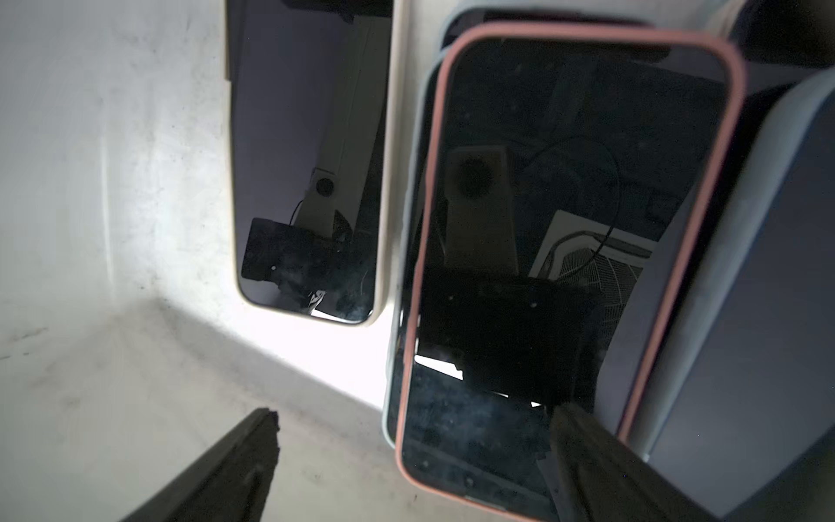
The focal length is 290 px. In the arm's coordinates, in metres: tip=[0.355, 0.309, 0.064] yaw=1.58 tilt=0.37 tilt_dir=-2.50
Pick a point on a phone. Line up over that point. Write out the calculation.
Phone: pixel (584, 118)
Where the gripper would land: (426, 386)
Error right in the picture ≈ 0.047 m
Error up in the picture ≈ 0.090 m
Picture right, in the arm's axes = (cos(yaw), sin(yaw)) = (cos(1.58), sin(1.58)) = (-0.009, 1.000)
Picture up, in the arm's axes = (-sin(yaw), cos(yaw)) = (-1.000, -0.009)
Move = error right × picture right + error up × picture up = 0.047 × (-0.009, 1.000) + 0.090 × (-1.000, -0.009) = (-0.090, 0.046) m
Target = tip + move = (0.355, 0.309) + (-0.090, 0.046) = (0.265, 0.355) m
Distance to move = √((-0.090)² + 0.046²) = 0.101 m
Lined up to begin with (within 0.02 m)? 0.101 ≥ 0.02, so no
